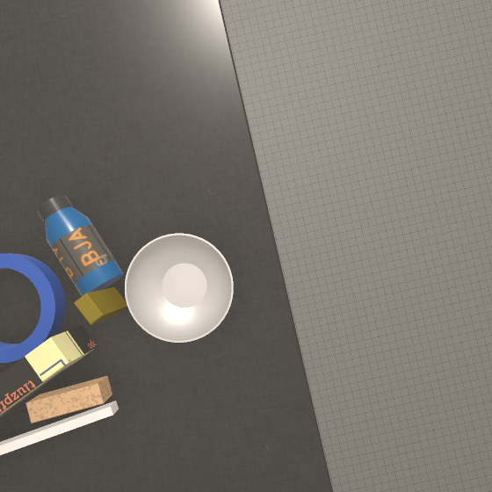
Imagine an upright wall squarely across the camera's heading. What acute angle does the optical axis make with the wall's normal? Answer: 88°
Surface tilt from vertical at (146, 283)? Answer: 48°
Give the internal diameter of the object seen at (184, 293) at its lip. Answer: 9.6 cm
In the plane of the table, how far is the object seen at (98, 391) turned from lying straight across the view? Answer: 15°
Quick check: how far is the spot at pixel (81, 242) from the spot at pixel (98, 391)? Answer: 13.8 cm
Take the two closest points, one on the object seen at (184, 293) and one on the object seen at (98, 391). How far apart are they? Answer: 6.8 cm
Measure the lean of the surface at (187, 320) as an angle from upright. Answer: 51°
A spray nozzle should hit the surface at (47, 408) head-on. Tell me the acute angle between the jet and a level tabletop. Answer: 90°
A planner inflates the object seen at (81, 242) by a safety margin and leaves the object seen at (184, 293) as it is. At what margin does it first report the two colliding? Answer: 0.9 cm
